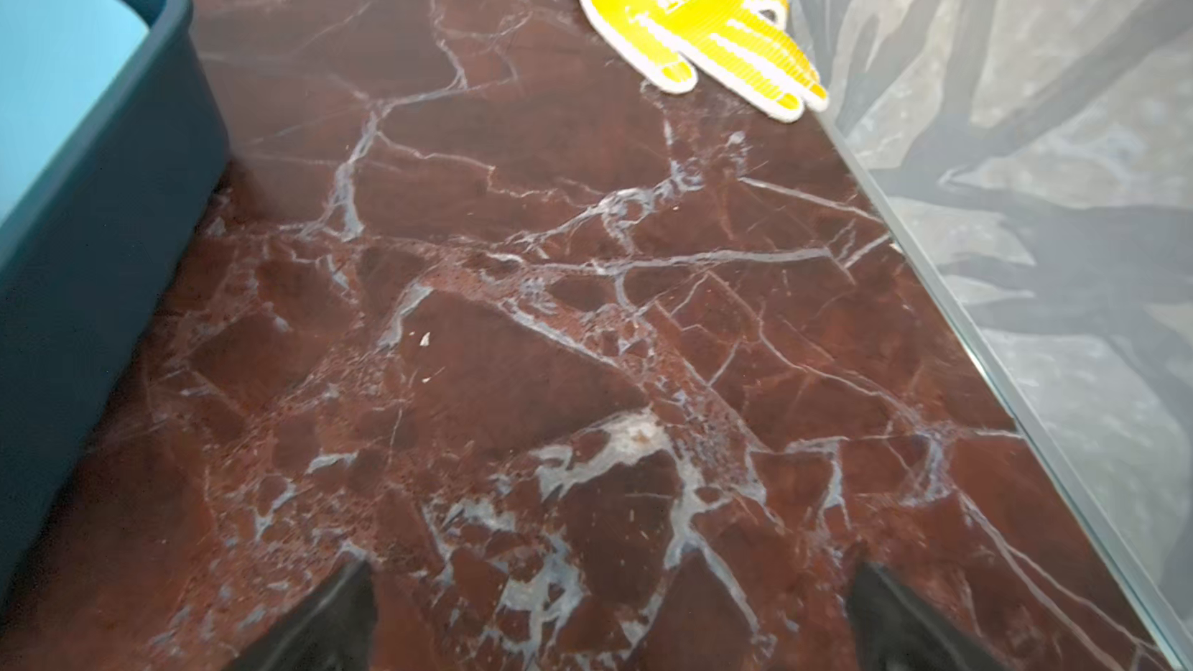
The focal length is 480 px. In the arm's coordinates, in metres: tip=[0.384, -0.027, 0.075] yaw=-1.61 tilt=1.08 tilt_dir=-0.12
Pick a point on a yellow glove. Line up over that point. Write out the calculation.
Yellow glove: pixel (704, 29)
Where the gripper would land: (577, 614)
Error right in the picture ≈ 0.068 m
Error up in the picture ≈ 0.318 m
Picture right, in the arm's axes = (cos(yaw), sin(yaw)) = (cos(-1.61), sin(-1.61)) = (-0.039, -0.999)
Picture up, in the arm's axes = (-sin(yaw), cos(yaw)) = (0.999, -0.039)
Move = error right · picture right + error up · picture up = 0.068 · (-0.039, -0.999) + 0.318 · (0.999, -0.039) = (0.315, -0.080) m
Goal = tip + move = (0.384, -0.027) + (0.315, -0.080) = (0.699, -0.107) m
Distance to move = √(0.315² + (-0.080)²) = 0.325 m
Lined up to begin with (within 0.02 m)? 0.325 ≥ 0.02, so no
